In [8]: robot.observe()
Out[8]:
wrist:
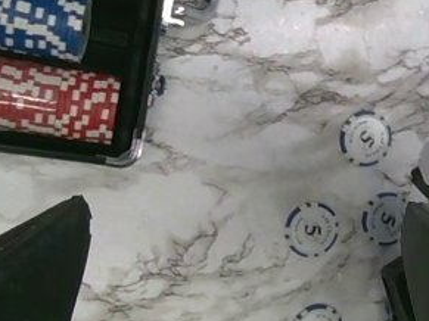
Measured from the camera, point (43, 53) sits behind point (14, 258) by 0.213 meters.
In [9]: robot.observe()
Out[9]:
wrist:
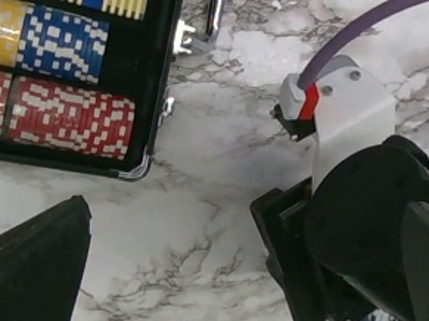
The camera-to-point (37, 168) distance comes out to 0.390 meters.
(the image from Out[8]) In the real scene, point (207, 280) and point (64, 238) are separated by 0.272 meters, point to point.
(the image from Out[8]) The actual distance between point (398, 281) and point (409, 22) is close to 0.192 meters.
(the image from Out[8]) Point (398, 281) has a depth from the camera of 0.318 meters.
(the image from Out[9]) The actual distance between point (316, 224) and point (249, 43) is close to 0.222 meters.
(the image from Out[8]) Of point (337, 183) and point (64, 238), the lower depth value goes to point (64, 238).
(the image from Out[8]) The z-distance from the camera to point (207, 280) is 0.400 meters.
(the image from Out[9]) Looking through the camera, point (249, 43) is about 0.428 meters away.
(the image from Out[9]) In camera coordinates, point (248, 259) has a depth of 0.439 meters.
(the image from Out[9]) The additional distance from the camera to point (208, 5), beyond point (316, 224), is 0.177 meters.
